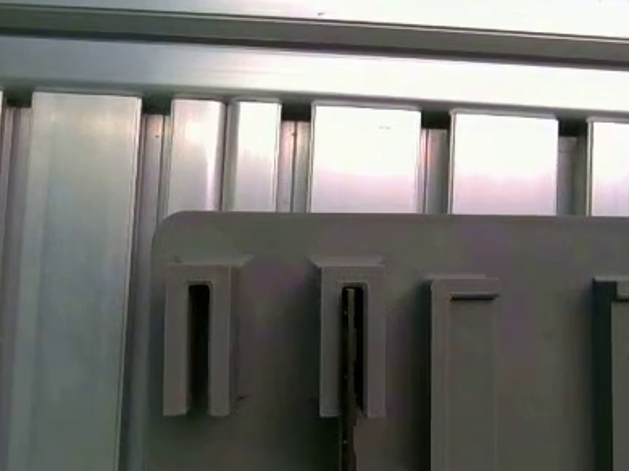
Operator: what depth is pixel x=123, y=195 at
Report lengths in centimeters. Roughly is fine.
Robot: 18 cm.
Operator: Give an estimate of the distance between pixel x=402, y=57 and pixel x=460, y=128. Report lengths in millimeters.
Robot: 26 mm.
